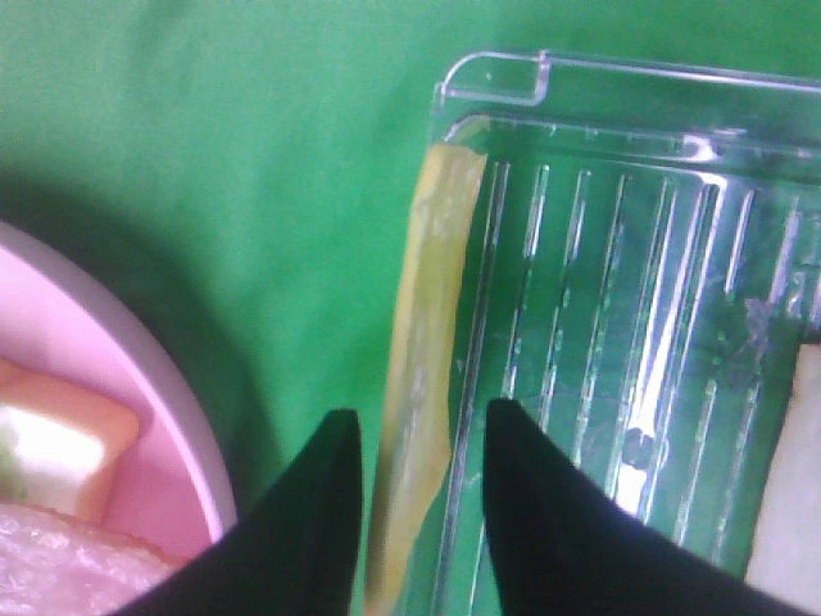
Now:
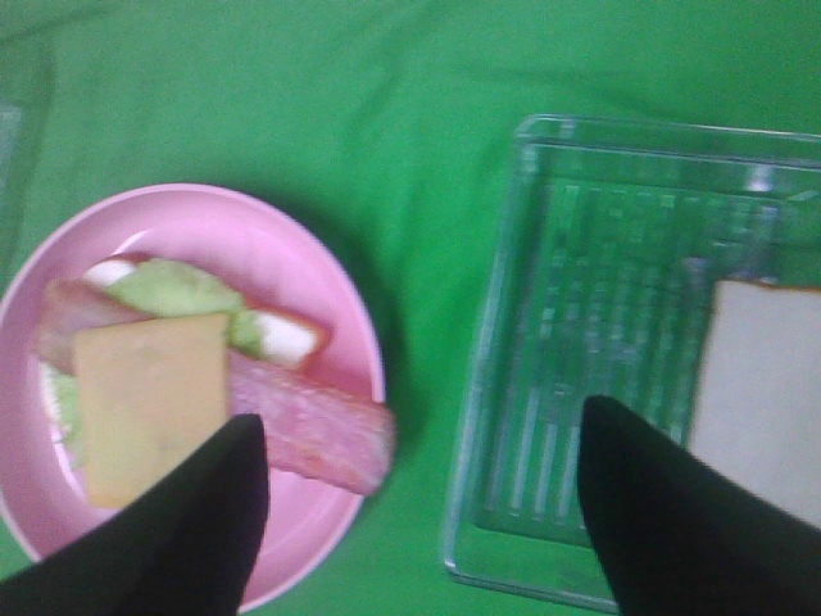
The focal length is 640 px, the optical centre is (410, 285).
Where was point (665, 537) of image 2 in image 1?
on the gripper
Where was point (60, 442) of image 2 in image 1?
out of view
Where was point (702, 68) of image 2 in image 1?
out of view
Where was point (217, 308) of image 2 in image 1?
out of view
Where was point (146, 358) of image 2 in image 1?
out of view
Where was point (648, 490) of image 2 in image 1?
on the gripper
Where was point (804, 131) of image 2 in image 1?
out of view
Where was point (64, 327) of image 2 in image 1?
out of view
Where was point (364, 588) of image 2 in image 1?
out of view
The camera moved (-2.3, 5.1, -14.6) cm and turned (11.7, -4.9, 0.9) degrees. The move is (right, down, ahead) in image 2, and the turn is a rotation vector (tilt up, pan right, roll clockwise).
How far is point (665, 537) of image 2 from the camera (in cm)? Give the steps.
Match in image 1: it moves with the camera, so can't triangulate
Depth by eye ≈ 8.7 cm
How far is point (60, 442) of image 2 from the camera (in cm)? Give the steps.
Match in image 1: out of view, so can't triangulate
Depth by eye ≈ 33.7 cm
